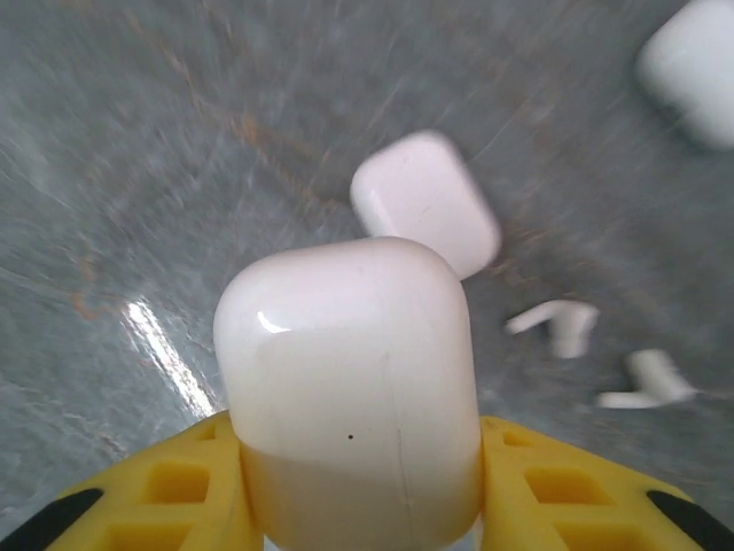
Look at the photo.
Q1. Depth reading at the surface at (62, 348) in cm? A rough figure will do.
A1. 18cm

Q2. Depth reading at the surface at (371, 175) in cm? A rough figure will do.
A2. 17cm

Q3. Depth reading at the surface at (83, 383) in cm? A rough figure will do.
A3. 18cm

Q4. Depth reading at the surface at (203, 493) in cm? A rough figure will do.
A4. 7cm

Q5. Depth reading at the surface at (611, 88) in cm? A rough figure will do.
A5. 19cm

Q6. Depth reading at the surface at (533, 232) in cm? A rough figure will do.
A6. 19cm

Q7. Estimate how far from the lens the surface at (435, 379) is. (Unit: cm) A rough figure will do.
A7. 7cm

